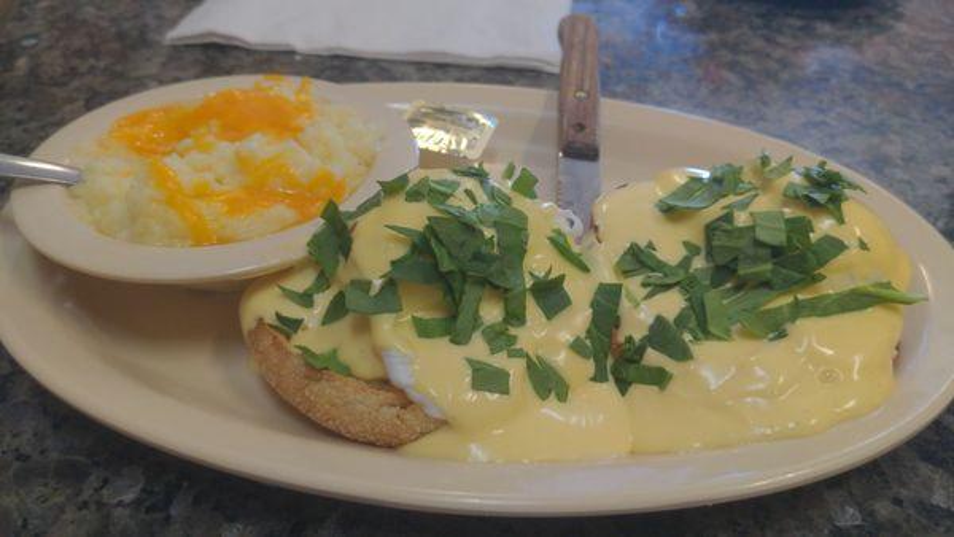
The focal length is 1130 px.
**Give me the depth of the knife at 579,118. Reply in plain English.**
The camera sees the knife at 579,118 at a depth of 436 mm.

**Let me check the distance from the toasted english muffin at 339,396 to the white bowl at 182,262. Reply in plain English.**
The real-world distance between the toasted english muffin at 339,396 and the white bowl at 182,262 is approximately 63 mm.

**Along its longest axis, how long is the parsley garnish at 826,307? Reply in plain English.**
The maximum extent of the parsley garnish at 826,307 is roughly 55 mm.

